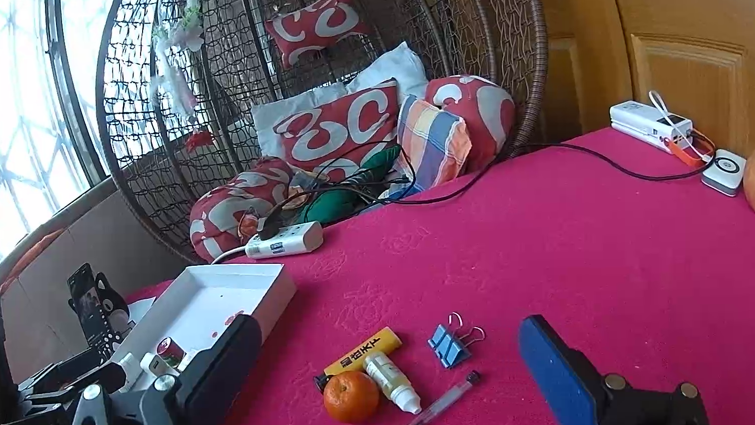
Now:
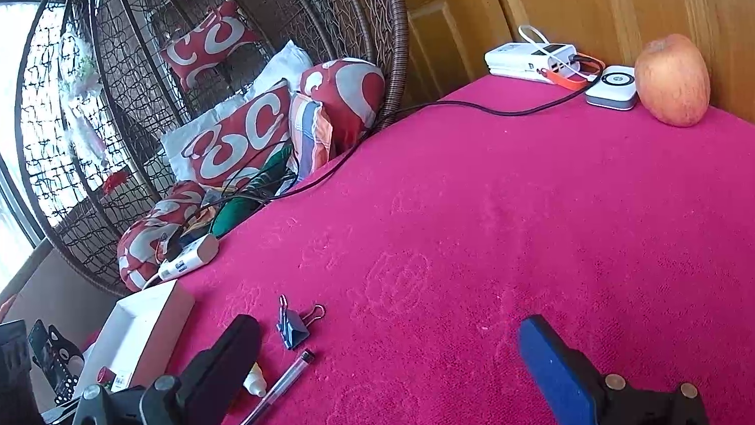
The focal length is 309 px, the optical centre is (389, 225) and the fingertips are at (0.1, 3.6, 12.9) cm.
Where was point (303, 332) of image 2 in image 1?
[465, 353]
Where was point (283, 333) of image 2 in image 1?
[440, 350]
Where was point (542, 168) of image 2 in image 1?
[672, 236]
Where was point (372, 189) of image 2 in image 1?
[517, 219]
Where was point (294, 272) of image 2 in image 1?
[438, 286]
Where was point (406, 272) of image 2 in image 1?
[569, 309]
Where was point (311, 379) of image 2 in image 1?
[474, 400]
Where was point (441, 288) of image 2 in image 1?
[603, 329]
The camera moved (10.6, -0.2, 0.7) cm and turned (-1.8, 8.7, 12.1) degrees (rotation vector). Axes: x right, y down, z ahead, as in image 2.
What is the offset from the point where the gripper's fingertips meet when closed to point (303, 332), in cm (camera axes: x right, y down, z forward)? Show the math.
Match in image 1: (465, 353)
Lens distortion: too large to triangulate
Depth ≈ 21.0 cm
Right of the camera ≈ -6.3 cm
Down from the camera ≈ 7.8 cm
From the fingertips = (right, down, depth) - fingertips = (-6.3, 7.8, 21.0) - (0.1, 3.6, 12.9) = (-6.4, 4.2, 8.1) cm
If I closed now, would that point be between the fingertips? no
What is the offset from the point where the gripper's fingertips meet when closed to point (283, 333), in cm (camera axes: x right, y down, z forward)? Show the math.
Match in image 1: (440, 350)
Lens distortion: too large to triangulate
Depth ≈ 21.7 cm
Right of the camera ≈ -8.1 cm
Down from the camera ≈ 8.2 cm
From the fingertips = (right, down, depth) - fingertips = (-8.1, 8.2, 21.7) - (0.1, 3.6, 12.9) = (-8.2, 4.6, 8.8) cm
If I closed now, would that point be between the fingertips? no
